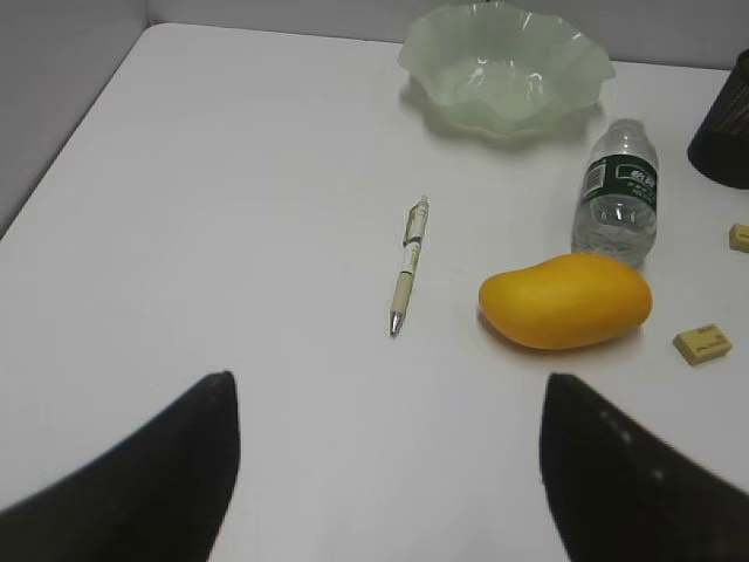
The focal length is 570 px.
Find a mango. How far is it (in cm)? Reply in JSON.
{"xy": [576, 299], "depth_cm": 38.3}
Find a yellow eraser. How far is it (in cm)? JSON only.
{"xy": [703, 344], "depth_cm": 41.3}
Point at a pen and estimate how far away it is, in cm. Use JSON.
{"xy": [419, 211], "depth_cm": 49.1}
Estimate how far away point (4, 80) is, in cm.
45.9
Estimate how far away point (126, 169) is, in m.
0.515
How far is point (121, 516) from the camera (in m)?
0.071
